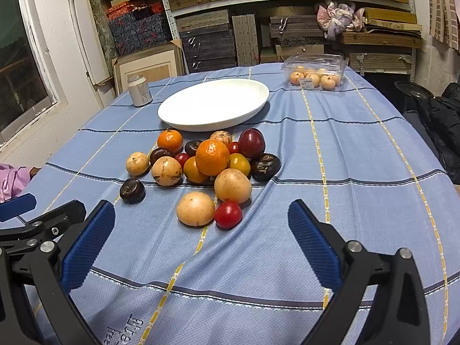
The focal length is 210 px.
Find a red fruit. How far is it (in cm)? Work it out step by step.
Pixel: (250, 142)
Edge pixels: (239, 144), (265, 142)
Span in pixels = √((265 - 239)² + (144 - 142)²) = 26 px
Actual span ≈ 3.7 cm
Depth = focal length × actual span / span in pixels = 210 × 3.7 / 26 = 29.9 cm
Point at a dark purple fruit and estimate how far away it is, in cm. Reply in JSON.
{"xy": [266, 165], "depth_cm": 27.8}
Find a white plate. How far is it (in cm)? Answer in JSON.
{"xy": [214, 105], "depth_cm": 51.4}
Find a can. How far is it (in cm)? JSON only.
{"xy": [138, 86], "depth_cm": 61.5}
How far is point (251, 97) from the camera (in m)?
0.495
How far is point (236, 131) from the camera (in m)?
0.404
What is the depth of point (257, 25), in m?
1.313
